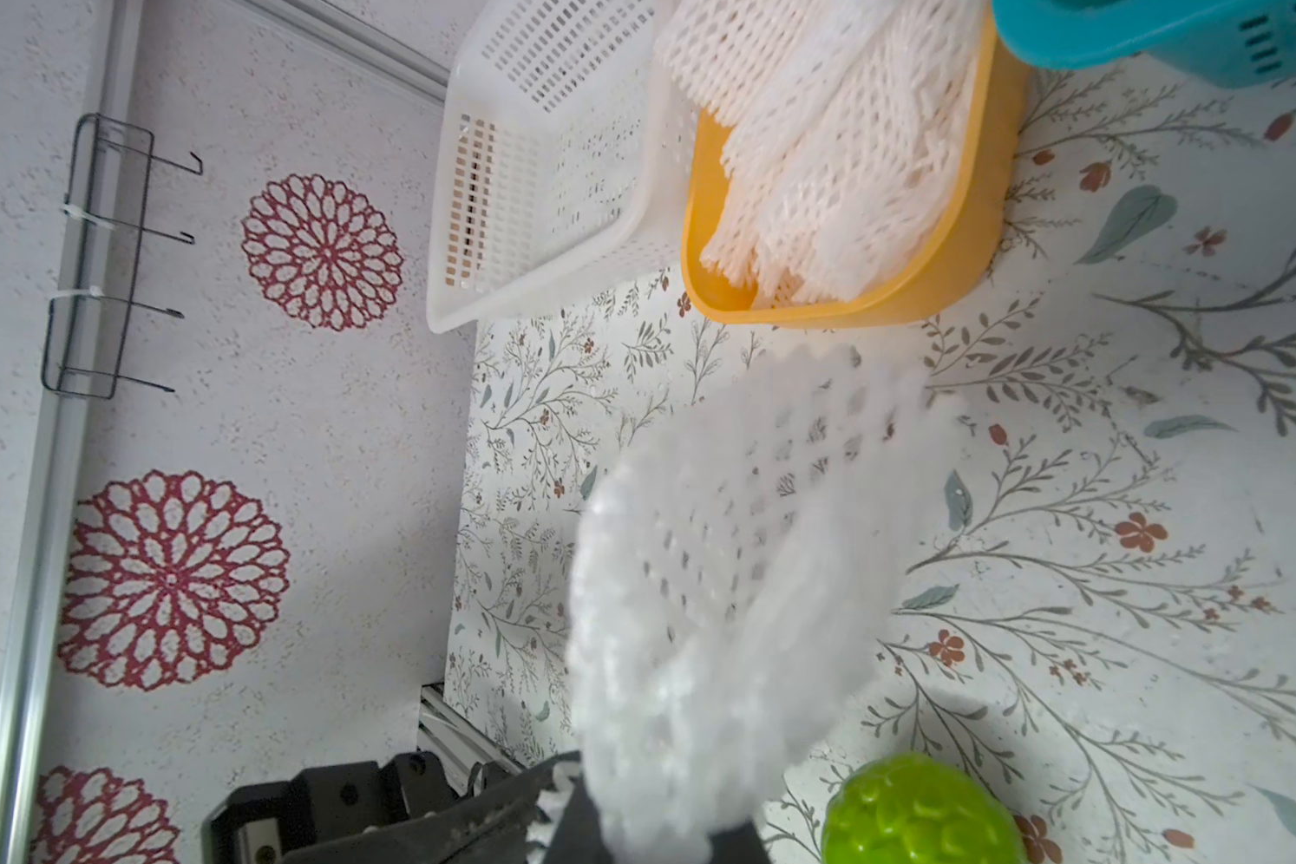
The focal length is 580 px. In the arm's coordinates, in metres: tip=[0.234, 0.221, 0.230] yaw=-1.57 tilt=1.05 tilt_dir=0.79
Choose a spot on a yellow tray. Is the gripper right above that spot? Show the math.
Yellow tray: at (942, 273)
Where the gripper would land: (1095, 682)
Offset right in the picture ≈ -0.022 m
Offset up in the picture ≈ 0.156 m
Picture right, in the arm's axes = (cos(yaw), sin(yaw)) = (cos(-1.57), sin(-1.57)) = (0.001, -1.000)
Picture up, in the arm's axes = (-sin(yaw), cos(yaw)) = (1.000, 0.001)
Move = offset right × picture right + offset up × picture up = -0.022 × (0.001, -1.000) + 0.156 × (1.000, 0.001) = (0.156, 0.022) m
Target = tip + move = (0.234, 0.221) + (0.156, 0.022) = (0.390, 0.243) m
Length of the move = √(0.156² + 0.022²) = 0.158 m
Lined up (within 0.02 m)? 0.158 ≥ 0.02, so no
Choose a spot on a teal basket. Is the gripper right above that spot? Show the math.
Teal basket: at (1214, 23)
Where the gripper would land: (1095, 682)
Offset right in the picture ≈ 0.071 m
Offset up in the picture ≈ 0.161 m
Picture right, in the arm's axes = (cos(yaw), sin(yaw)) = (cos(-1.57), sin(-1.57)) = (0.001, -1.000)
Picture up, in the arm's axes = (-sin(yaw), cos(yaw)) = (1.000, 0.001)
Move = offset right × picture right + offset up × picture up = 0.071 × (0.001, -1.000) + 0.161 × (1.000, 0.001) = (0.161, -0.071) m
Target = tip + move = (0.234, 0.221) + (0.161, -0.071) = (0.395, 0.150) m
Length of the move = √(0.161² + (-0.071)²) = 0.176 m
Lined up (within 0.02 m)? 0.176 ≥ 0.02, so no
